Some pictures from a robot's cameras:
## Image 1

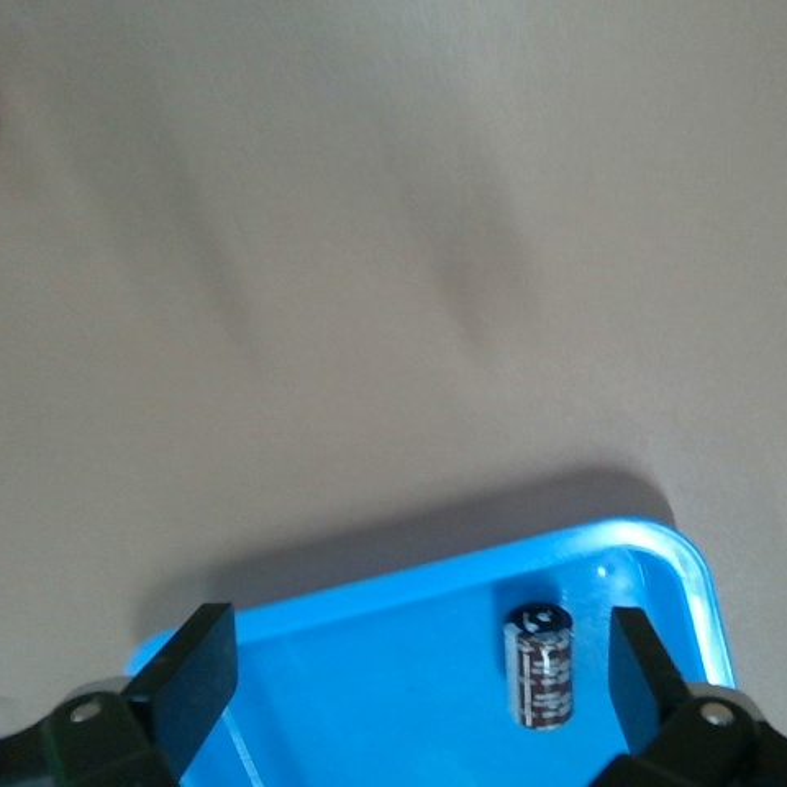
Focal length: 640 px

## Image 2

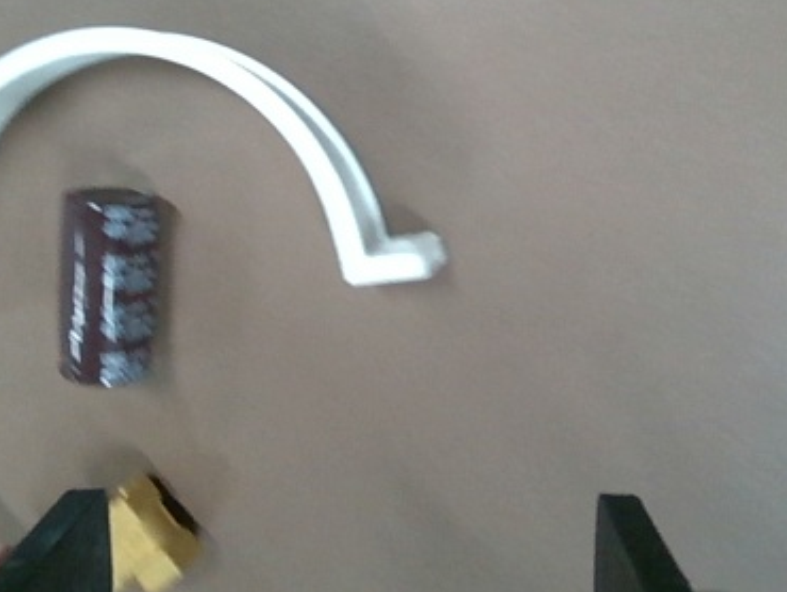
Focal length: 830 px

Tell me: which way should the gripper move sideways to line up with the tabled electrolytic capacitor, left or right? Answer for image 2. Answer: left
